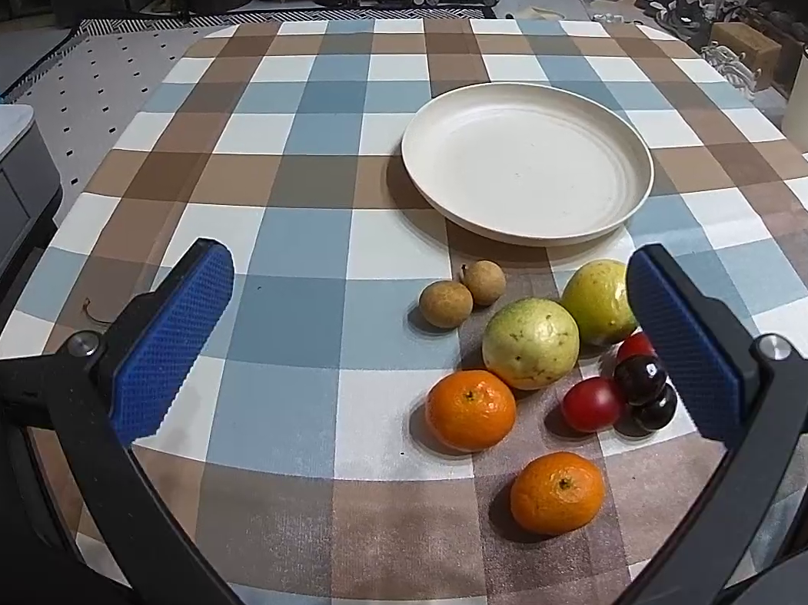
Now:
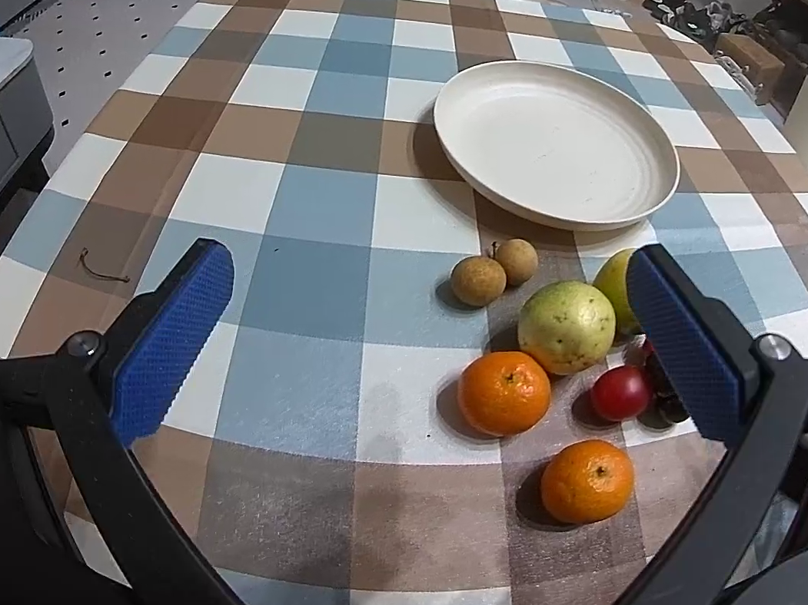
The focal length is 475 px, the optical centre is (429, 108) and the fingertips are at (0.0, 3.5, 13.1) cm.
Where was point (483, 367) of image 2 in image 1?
[446, 387]
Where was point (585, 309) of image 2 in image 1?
[542, 326]
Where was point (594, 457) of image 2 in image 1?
[558, 469]
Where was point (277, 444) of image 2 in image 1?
[263, 465]
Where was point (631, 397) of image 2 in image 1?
[601, 408]
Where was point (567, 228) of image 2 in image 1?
[538, 245]
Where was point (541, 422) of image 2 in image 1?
[510, 436]
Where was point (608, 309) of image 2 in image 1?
[568, 324]
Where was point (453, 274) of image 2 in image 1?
[421, 299]
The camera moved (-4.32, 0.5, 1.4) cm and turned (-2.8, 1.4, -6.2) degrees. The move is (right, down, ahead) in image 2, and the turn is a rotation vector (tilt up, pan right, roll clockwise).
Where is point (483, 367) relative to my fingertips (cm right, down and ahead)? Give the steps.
Same point in image 1: (446, 387)
Lens distortion: too large to triangulate
Estimated depth ≈ 23.4 cm
Right of the camera ≈ 3.0 cm
Down from the camera ≈ 14.4 cm
From the fingertips = (right, down, depth) - fingertips = (3.0, 14.4, 23.4) - (0.0, 3.5, 13.1) = (3.0, 10.9, 10.3) cm
Is that point where the fingertips would close? no
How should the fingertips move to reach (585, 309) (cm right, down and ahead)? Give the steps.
Same point in image 1: (542, 326)
Lens distortion: too large to triangulate
Estimated depth ≈ 24.6 cm
Right of the camera ≈ 9.0 cm
Down from the camera ≈ 11.7 cm
From the fingertips = (right, down, depth) - fingertips = (9.0, 11.7, 24.6) - (0.0, 3.5, 13.1) = (9.0, 8.2, 11.5) cm
Is that point where the fingertips would close? no
